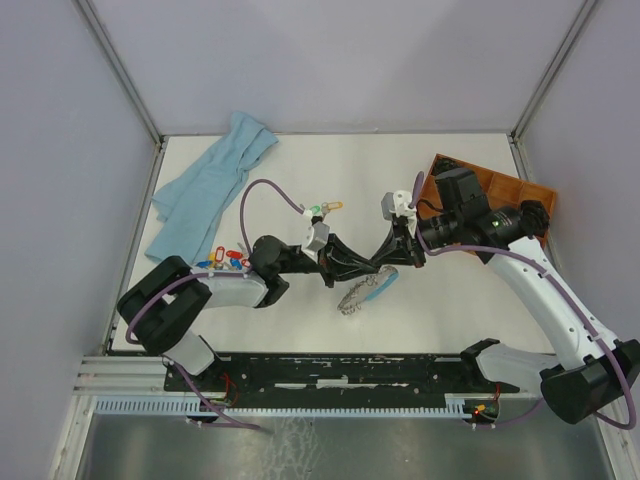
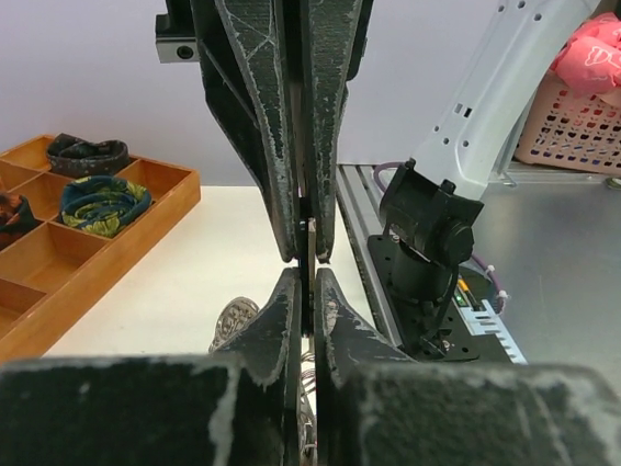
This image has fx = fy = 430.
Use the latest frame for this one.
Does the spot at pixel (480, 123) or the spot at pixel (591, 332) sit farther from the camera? the spot at pixel (591, 332)
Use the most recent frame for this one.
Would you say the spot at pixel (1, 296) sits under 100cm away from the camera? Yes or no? yes
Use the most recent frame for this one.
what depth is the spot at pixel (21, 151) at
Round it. 60cm
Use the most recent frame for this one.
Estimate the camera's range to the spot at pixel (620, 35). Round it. 64cm
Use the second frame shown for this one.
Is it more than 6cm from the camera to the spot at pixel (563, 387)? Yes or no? no
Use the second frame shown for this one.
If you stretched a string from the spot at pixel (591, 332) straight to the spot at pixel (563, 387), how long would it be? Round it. 52cm
